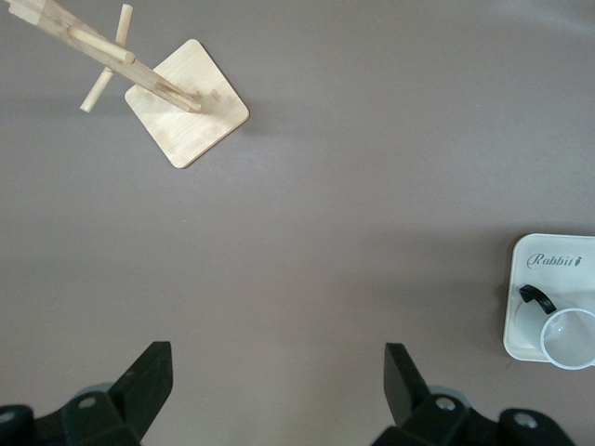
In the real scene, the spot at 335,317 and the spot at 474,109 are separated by 42 centimetres, point to point.
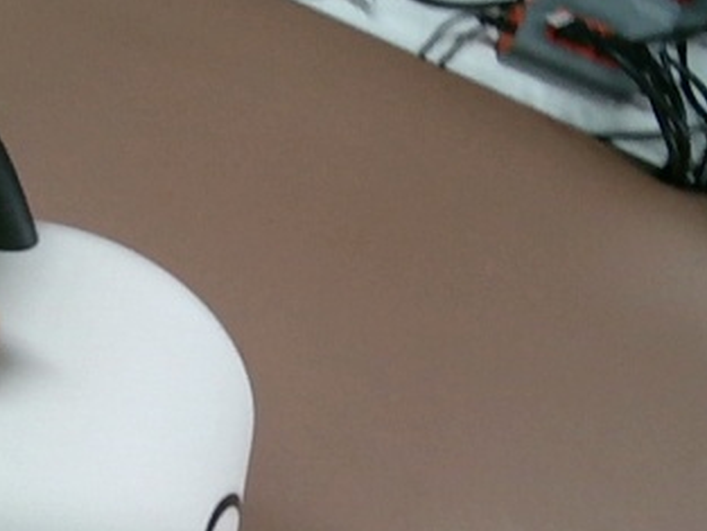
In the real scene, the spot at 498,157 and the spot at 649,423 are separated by 19 centimetres, point to point.
